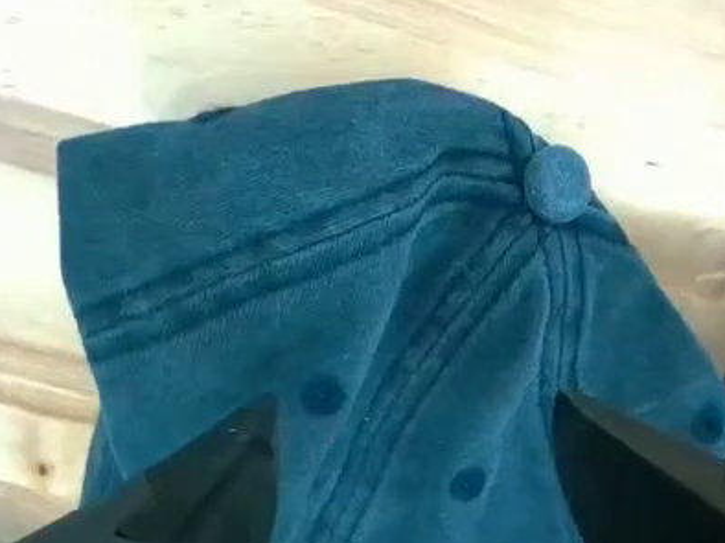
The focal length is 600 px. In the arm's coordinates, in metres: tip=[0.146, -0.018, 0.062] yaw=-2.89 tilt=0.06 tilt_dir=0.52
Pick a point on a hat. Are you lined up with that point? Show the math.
Hat: pixel (363, 345)
Where the gripper would land: (429, 345)
Gap right in the image: about -0.016 m
Gap up in the image: about 0.002 m
Image right, in the arm's axes = (cos(yaw), sin(yaw)) = (cos(-2.89), sin(-2.89)) = (-0.969, -0.249)
Image up, in the arm's axes = (-sin(yaw), cos(yaw)) = (0.249, -0.969)
Move = gap right * image right + gap up * image up = -0.016 * (-0.969, -0.249) + 0.002 * (0.249, -0.969) = (0.016, 0.002) m
New position = tip + move = (0.146, -0.018) + (0.016, 0.002) = (0.162, -0.016) m
Distance to move = sqrt(0.016^2 + 0.002^2) = 0.016 m
Lined up (within 0.02 m)? 0.016 < 0.02, so yes
